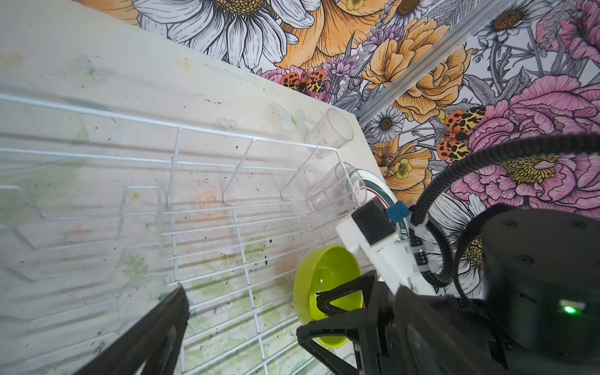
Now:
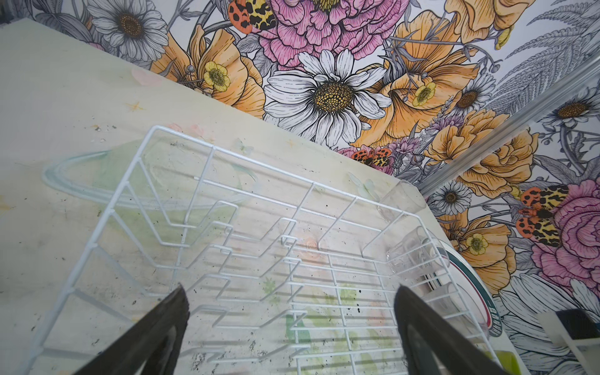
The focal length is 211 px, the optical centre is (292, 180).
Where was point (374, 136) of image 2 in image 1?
[304, 54]
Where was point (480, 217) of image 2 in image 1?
[408, 143]
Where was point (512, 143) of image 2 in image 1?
[447, 61]
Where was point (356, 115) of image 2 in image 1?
[277, 22]
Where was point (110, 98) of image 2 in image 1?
out of view
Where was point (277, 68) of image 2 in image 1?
out of view
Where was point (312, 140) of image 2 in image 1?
[225, 59]
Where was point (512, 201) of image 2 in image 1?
[438, 125]
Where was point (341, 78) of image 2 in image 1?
out of view
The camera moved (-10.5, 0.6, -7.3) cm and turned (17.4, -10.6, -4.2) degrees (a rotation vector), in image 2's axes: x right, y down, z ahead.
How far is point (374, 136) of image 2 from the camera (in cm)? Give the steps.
In image 1: (304, 54)
Lens distortion: small, but non-square pixels can throw off triangulation
Estimated depth ≈ 66.0 cm
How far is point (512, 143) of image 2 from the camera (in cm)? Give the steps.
In image 1: (447, 61)
Lens distortion: small, but non-square pixels can throw off triangulation
Estimated depth ≈ 66.7 cm
